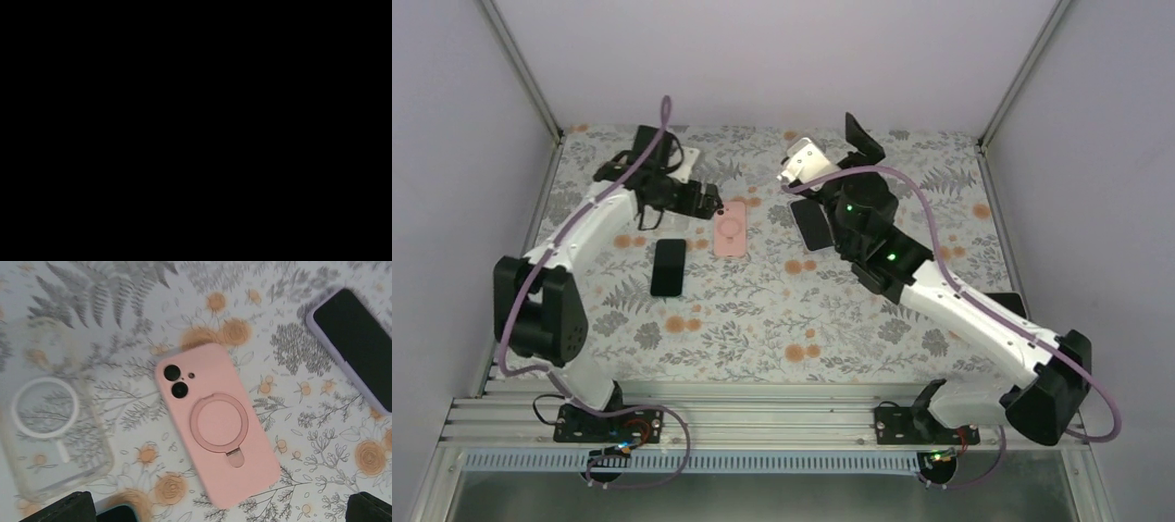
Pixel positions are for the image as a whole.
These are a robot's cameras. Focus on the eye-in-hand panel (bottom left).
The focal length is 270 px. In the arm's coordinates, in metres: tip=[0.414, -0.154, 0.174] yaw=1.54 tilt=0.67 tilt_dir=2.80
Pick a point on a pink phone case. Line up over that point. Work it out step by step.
Pink phone case: at (219, 424)
Where the gripper would land: (181, 479)
Offset right in the image: about 0.033 m
Offset up in the image: about 0.051 m
Image right, in the arm's axes = (cos(yaw), sin(yaw)) = (cos(1.54), sin(1.54)) = (0.031, 1.000)
Image up, in the arm's axes = (-sin(yaw), cos(yaw)) = (-1.000, 0.031)
Move = offset right * image right + offset up * image up = 0.033 * (0.031, 1.000) + 0.051 * (-1.000, 0.031) = (-0.050, 0.035) m
Target = tip + move = (0.414, -0.154) + (-0.050, 0.035) = (0.364, -0.119) m
Length of the move = sqrt((-0.050)^2 + 0.035^2) = 0.061 m
Lined up before moving (within 0.02 m)? 0.061 >= 0.02, so no
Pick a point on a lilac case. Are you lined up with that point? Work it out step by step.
Lilac case: at (341, 364)
Where the gripper would land: (181, 479)
Offset right in the image: about 0.177 m
Offset up in the image: about 0.123 m
Image right, in the arm's axes = (cos(yaw), sin(yaw)) = (cos(1.54), sin(1.54)) = (0.031, 1.000)
Image up, in the arm's axes = (-sin(yaw), cos(yaw)) = (-1.000, 0.031)
Move = offset right * image right + offset up * image up = 0.177 * (0.031, 1.000) + 0.123 * (-1.000, 0.031) = (-0.118, 0.181) m
Target = tip + move = (0.414, -0.154) + (-0.118, 0.181) = (0.296, 0.027) m
Length of the move = sqrt((-0.118)^2 + 0.181^2) = 0.216 m
Lined up (within 0.02 m)? 0.216 >= 0.02, so no
